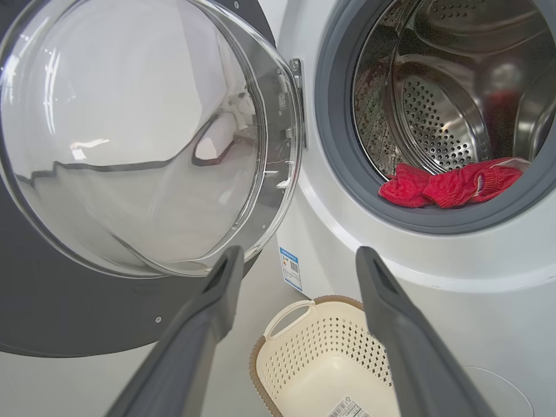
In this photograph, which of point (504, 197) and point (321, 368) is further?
point (321, 368)

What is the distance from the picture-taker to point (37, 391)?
21.74 inches

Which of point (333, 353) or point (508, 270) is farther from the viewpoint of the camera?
point (333, 353)

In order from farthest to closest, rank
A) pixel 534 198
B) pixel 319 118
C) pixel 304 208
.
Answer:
pixel 304 208, pixel 319 118, pixel 534 198

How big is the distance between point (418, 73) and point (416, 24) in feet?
0.33

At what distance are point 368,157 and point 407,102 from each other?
263 mm

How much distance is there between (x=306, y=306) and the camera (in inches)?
20.10

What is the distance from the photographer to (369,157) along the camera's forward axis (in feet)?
1.67

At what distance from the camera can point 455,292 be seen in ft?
1.20

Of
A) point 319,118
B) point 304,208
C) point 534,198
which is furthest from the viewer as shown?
point 304,208

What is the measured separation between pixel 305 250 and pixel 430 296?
26.5cm

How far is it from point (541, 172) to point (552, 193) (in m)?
0.03

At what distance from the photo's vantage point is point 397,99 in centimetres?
66.3

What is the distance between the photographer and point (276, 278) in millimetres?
779

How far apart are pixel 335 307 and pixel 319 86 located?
38.2cm

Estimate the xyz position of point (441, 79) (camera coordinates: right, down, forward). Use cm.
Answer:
(35.6, -28.3, 59.5)

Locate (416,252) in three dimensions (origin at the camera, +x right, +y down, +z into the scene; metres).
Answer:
(0.205, 0.065, 0.411)

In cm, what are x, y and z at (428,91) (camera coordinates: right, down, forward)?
(34.1, -26.5, 62.2)

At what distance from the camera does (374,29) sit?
41.4cm

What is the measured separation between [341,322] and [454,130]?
19.45 inches

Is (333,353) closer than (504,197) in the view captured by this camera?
No

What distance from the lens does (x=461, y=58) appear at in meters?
0.55

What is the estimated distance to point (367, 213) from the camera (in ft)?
1.50
